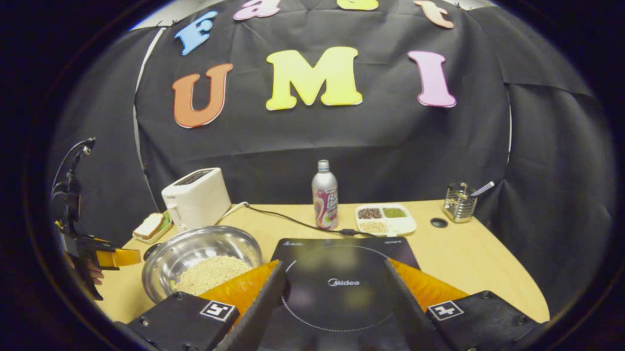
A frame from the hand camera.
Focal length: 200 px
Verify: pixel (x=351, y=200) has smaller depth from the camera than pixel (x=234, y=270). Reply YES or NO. NO
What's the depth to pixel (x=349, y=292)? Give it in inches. about 9.2 inches
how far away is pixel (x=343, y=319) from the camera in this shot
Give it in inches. about 7.0 inches
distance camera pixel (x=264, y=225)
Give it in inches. about 21.7 inches
